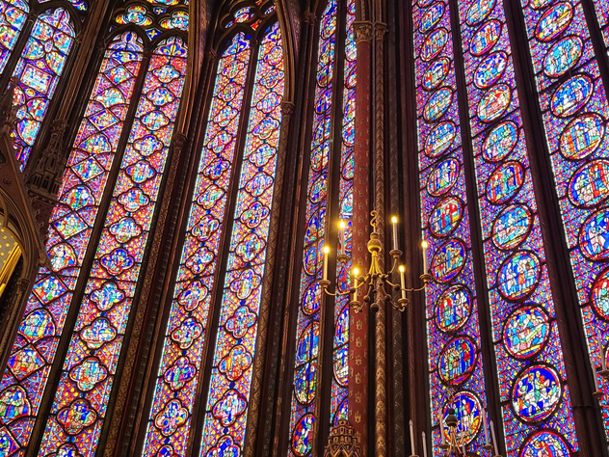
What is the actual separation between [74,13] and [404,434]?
495 inches

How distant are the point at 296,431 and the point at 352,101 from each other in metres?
5.61

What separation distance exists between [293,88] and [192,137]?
2510 millimetres

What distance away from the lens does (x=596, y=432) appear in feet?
22.9

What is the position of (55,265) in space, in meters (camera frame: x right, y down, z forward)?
(-4.49, 0.67, 13.75)

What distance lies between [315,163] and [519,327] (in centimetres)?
558

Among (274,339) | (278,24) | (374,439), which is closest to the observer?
(374,439)

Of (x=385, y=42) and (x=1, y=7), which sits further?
(x=1, y=7)

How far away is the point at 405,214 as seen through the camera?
10.3 meters

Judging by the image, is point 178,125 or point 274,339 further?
point 178,125

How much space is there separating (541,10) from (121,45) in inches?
395

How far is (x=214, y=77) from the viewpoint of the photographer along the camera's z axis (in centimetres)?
1643

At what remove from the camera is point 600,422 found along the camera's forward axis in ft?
23.1

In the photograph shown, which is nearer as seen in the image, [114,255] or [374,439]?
[374,439]

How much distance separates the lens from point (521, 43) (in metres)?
10.3

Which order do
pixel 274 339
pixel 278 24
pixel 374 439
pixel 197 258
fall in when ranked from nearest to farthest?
pixel 374 439
pixel 274 339
pixel 197 258
pixel 278 24

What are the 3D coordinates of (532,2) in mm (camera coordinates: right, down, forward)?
(3231, -3205, 10628)

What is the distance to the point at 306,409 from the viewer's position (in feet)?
33.7

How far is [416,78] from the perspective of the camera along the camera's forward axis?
38.7 ft

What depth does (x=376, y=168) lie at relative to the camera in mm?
10625

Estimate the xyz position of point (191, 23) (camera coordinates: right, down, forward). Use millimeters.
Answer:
(-2428, -4393, 16265)

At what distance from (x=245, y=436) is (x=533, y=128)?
5665 millimetres

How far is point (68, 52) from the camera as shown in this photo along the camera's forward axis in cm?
1635
